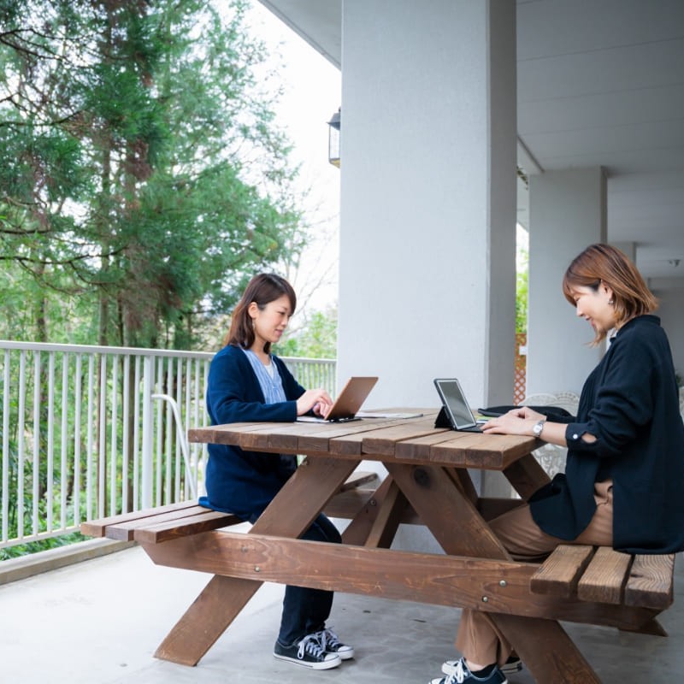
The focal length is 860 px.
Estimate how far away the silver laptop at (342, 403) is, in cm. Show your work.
Edges: (298, 420), (377, 377)
Real span ≈ 31.8 cm
Apparent span = √((377 − 298)² + (420 − 377)²) = 90 px
Depth = focal length × real span ÷ apparent span = 860 × 31.8 ÷ 90 = 303.9 cm
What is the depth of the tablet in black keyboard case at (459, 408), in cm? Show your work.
Edges: (456, 379), (456, 431)
Real span ≈ 17.3 cm
Apparent span = 431 − 379 = 52 px
Depth = focal length × real span ÷ apparent span = 860 × 17.3 ÷ 52 = 286.1 cm
